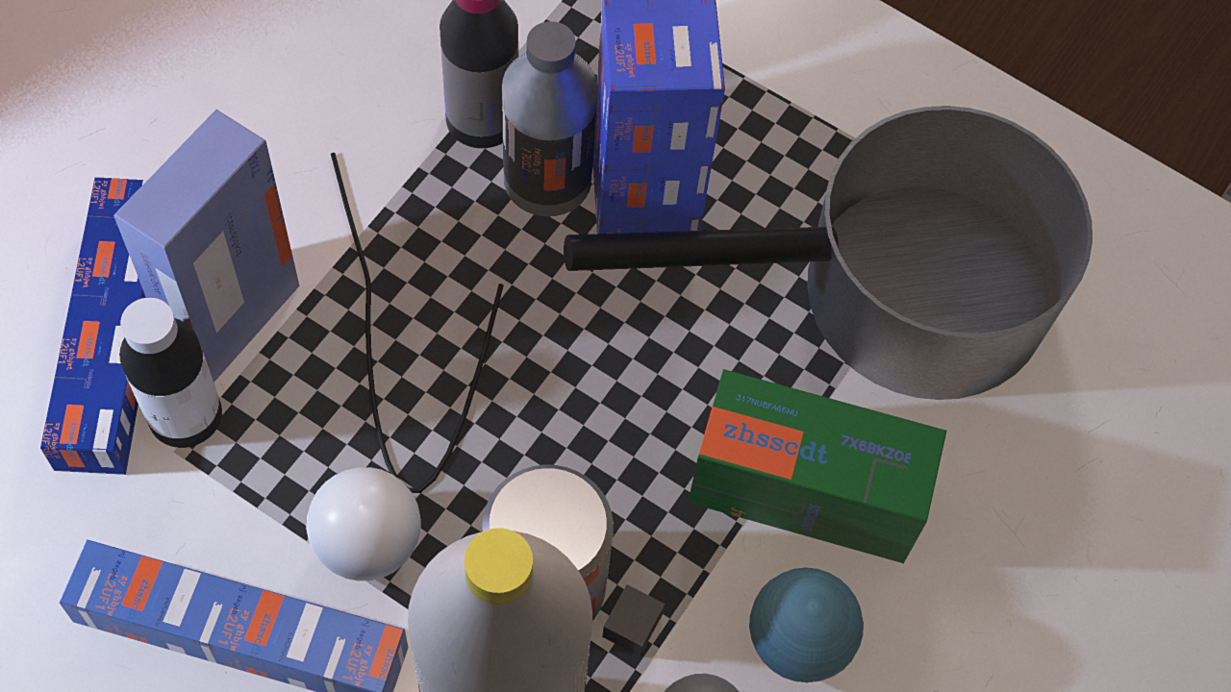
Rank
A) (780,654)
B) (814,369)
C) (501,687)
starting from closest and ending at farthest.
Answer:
(501,687) < (780,654) < (814,369)

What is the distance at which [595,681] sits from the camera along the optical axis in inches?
42.44

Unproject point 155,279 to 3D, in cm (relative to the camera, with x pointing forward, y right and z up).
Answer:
(105.3, -27.1, 3.9)

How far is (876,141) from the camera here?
3.846 ft

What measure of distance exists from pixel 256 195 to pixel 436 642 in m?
0.35

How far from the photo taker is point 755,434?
1075 mm

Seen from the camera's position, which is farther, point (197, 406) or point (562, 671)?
point (197, 406)

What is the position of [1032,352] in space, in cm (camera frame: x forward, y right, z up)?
(116.6, 27.2, -0.4)

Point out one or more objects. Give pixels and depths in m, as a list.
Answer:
- bottle (500, 617): 0.799 m

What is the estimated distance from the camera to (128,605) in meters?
1.05

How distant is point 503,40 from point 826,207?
0.23m

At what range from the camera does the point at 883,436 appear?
1.08 m

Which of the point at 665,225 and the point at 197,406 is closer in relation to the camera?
the point at 197,406

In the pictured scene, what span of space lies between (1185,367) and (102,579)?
70.8 centimetres

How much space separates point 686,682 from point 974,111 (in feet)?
1.38

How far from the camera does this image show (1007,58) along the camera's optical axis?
247.4 cm

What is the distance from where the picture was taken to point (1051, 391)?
118.1 centimetres

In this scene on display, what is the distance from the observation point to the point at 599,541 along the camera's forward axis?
3.287ft
